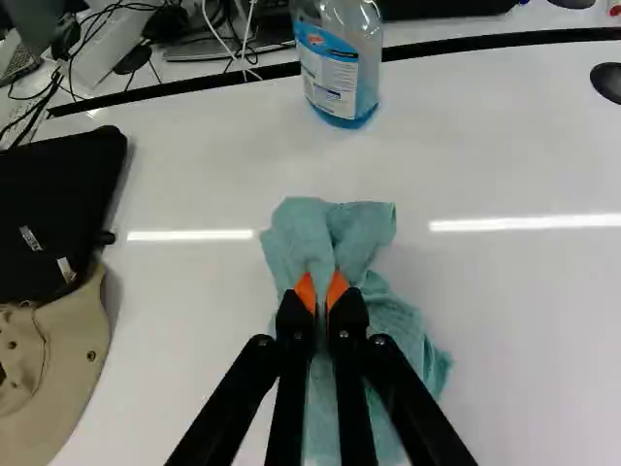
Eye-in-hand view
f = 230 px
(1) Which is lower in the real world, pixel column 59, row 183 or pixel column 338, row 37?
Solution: It's pixel column 59, row 183.
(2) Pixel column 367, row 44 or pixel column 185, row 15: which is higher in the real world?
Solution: Pixel column 367, row 44 is higher.
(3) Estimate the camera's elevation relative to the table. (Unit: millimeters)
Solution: It's 267 mm up.
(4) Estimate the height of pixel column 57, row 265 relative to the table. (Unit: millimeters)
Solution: It's 40 mm up.
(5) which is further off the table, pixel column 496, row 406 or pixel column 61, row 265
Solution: It's pixel column 61, row 265.
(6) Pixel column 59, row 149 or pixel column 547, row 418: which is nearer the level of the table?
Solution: Pixel column 547, row 418 is lower.
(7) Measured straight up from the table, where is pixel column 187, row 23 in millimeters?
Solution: Its height is 43 mm.
